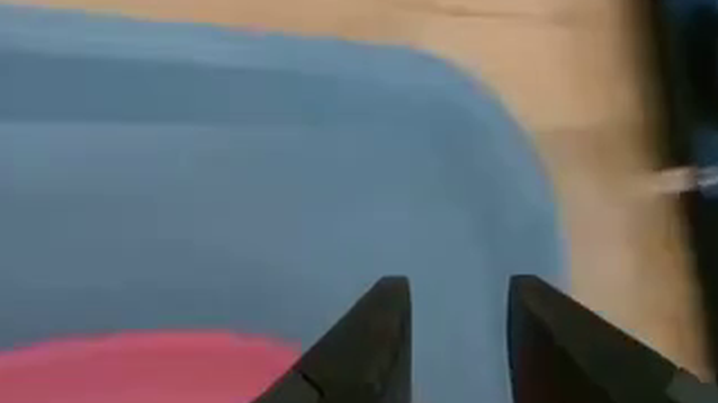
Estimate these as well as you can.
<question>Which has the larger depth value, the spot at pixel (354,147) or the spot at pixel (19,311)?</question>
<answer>spot at pixel (354,147)</answer>
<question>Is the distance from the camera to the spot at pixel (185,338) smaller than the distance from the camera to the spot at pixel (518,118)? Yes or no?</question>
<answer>yes</answer>
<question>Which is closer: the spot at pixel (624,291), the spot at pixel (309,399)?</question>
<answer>spot at pixel (309,399)</answer>
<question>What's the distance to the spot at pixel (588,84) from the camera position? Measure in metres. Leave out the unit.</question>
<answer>0.356</answer>
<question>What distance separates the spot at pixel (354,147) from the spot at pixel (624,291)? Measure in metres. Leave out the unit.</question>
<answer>0.184</answer>
